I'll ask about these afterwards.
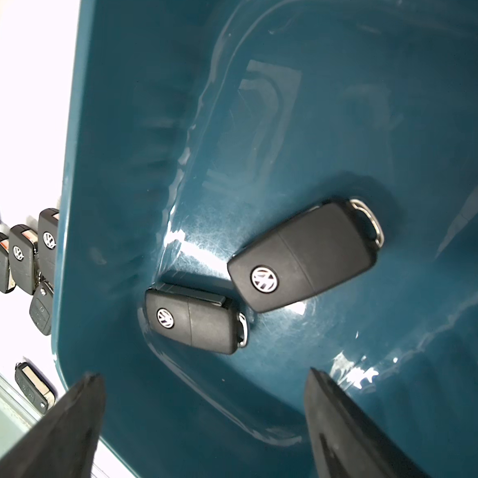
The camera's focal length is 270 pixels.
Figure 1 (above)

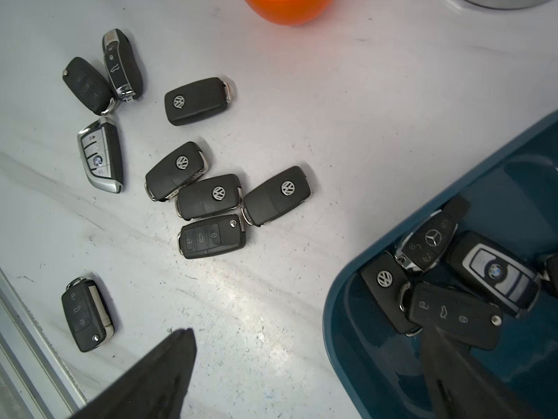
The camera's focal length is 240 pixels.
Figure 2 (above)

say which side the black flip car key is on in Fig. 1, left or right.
right
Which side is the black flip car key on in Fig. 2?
left
